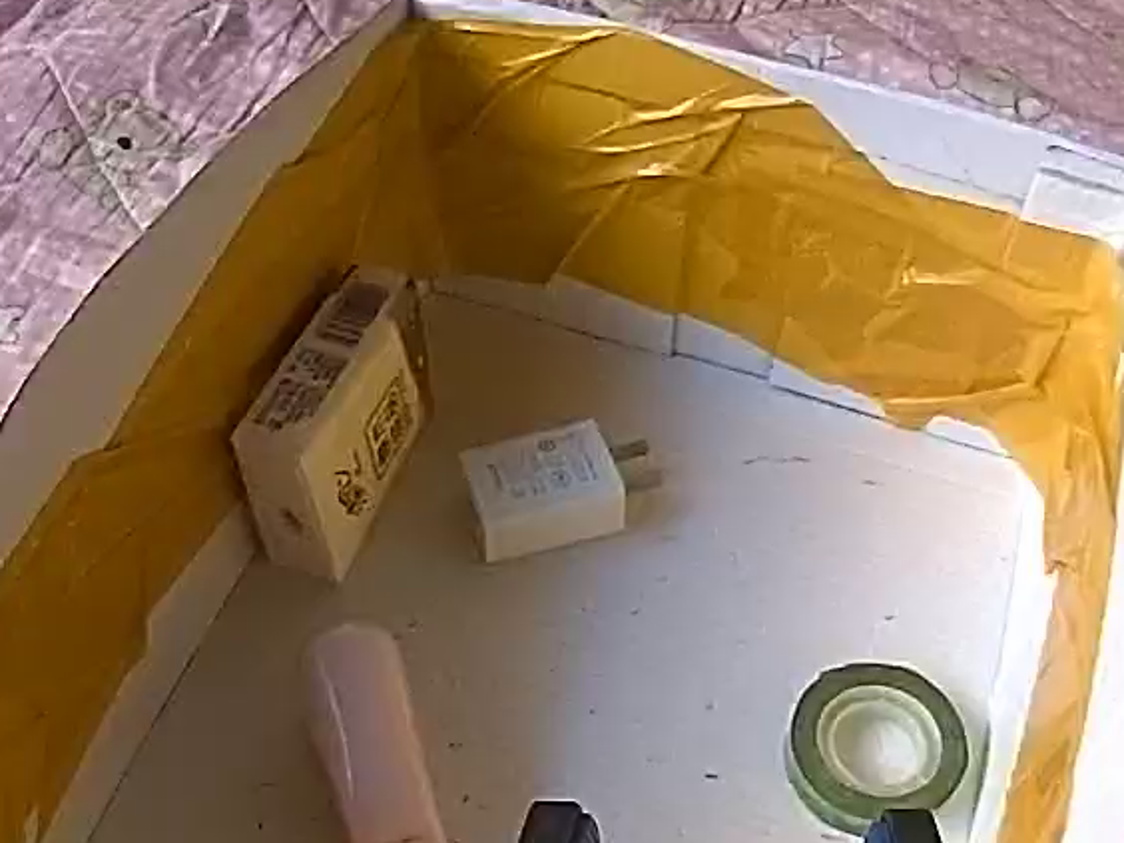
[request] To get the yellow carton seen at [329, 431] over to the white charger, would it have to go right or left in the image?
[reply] right
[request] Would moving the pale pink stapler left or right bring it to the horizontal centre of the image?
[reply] right
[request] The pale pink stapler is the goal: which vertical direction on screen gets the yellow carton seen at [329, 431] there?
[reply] down
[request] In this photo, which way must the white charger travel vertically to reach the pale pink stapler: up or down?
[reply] down
